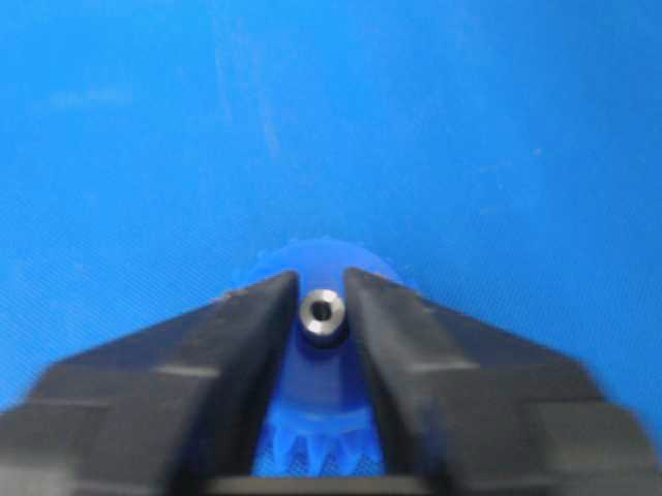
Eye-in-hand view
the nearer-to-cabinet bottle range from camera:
Nearer-to-cabinet bottle not found
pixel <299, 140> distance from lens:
9.6 inches
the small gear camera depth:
6.3 inches
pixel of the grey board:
Not in the image
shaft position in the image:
<322, 313>
